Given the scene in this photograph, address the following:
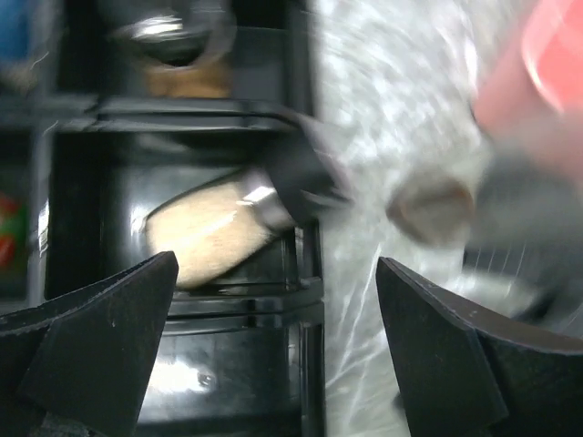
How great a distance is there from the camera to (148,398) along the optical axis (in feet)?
0.89

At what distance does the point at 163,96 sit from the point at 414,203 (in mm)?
193

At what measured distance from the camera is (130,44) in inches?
7.35

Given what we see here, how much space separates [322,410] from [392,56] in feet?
0.99

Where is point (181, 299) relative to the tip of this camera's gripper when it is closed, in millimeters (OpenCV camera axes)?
(-58, 28, 59)

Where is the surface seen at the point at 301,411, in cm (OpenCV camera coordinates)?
(0.8, 13.3, 24.7)

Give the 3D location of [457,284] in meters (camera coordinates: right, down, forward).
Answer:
(0.145, 0.055, 0.308)

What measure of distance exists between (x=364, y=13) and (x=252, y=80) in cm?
12.3

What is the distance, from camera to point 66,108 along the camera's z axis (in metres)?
0.21

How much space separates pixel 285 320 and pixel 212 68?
165 mm

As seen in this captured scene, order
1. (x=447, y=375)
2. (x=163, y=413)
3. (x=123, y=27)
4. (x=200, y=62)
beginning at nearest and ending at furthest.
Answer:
1. (x=447, y=375)
2. (x=123, y=27)
3. (x=200, y=62)
4. (x=163, y=413)

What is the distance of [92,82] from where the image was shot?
0.26 meters

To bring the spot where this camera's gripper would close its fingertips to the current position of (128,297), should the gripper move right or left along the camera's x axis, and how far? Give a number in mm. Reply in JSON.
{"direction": "left", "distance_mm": 42}

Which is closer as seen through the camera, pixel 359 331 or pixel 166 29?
pixel 166 29

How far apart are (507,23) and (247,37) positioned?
0.25 m

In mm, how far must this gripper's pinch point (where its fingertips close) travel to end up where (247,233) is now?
89

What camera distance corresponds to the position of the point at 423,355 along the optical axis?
96 mm

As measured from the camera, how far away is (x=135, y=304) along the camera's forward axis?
0.362 feet

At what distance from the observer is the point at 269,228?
0.766 feet

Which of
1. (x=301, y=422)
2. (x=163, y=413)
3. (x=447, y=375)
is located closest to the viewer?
(x=447, y=375)

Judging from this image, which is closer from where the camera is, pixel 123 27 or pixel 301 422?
pixel 123 27

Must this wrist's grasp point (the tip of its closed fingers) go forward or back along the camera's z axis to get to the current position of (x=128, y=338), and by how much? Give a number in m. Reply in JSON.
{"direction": "back", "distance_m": 0.043}

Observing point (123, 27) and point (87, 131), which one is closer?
point (123, 27)

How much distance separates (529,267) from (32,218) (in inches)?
14.53

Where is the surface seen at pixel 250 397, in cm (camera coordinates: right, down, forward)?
(-3.1, 13.9, 28.0)

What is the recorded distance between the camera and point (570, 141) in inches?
10.65

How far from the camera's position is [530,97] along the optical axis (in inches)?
9.98
